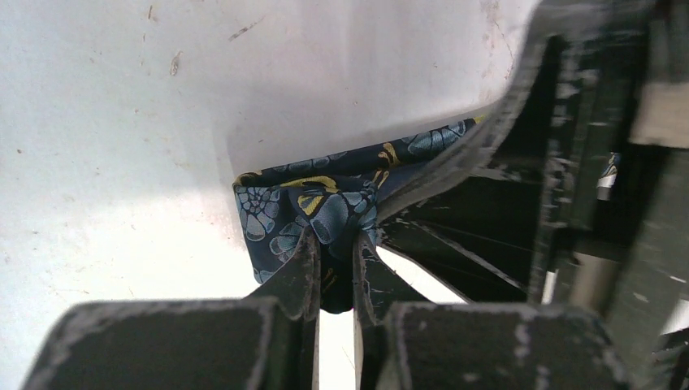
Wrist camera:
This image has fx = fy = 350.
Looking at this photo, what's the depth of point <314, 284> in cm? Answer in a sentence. The estimated depth of point <314, 284> from the camera is 9.0 cm.
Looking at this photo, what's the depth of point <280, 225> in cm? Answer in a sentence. The estimated depth of point <280, 225> from the camera is 14.8 cm.
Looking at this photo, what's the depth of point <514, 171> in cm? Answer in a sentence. The estimated depth of point <514, 171> from the camera is 8.6 cm.
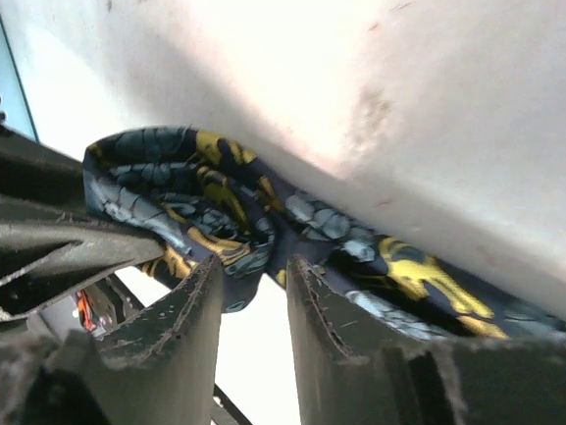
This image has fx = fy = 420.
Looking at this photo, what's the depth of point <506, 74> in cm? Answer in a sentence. The estimated depth of point <506, 74> from the camera is 10.6 cm.
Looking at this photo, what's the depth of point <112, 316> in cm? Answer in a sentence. The estimated depth of point <112, 316> from the camera is 41.3 cm.
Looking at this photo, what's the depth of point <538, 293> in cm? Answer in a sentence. The estimated depth of point <538, 293> from the camera is 12.6 cm.
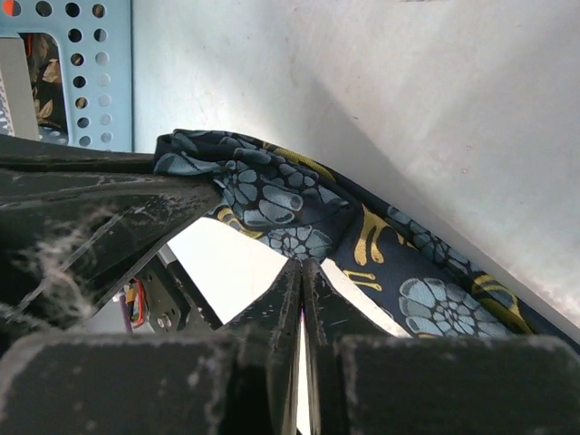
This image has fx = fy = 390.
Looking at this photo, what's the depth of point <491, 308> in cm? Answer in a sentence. The estimated depth of point <491, 308> from the camera is 13.4 cm.
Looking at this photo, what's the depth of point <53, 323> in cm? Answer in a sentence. The estimated depth of point <53, 323> from the camera is 14.3 cm.
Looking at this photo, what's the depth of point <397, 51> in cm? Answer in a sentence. The estimated depth of point <397, 51> from the camera is 14.0 cm.
